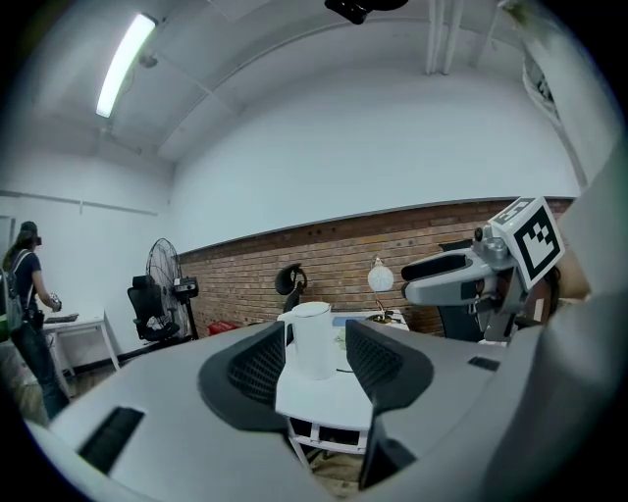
<question>Please tell me whether the spot at (307, 317) or the spot at (265, 311) is farther from the camera.</question>
<answer>spot at (265, 311)</answer>
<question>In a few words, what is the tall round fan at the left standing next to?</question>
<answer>A black office chair</answer>
<question>Which is further into the scene, the spot at (299, 131) or the spot at (215, 151)?</question>
<answer>spot at (215, 151)</answer>
<question>Of the two, the spot at pixel (314, 338) and the spot at (298, 152), which one is farther back?</question>
<answer>spot at (298, 152)</answer>
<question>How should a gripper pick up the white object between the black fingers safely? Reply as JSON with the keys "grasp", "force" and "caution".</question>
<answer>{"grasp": "close the fingers evenly on both sides of the body", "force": "gentle but firm", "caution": "keep it upright in case there is something inside"}</answer>
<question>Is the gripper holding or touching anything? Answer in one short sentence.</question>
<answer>A white cup or pitcher is between the gripper's fingers, but it isn't clear whether they are touching it.</answer>
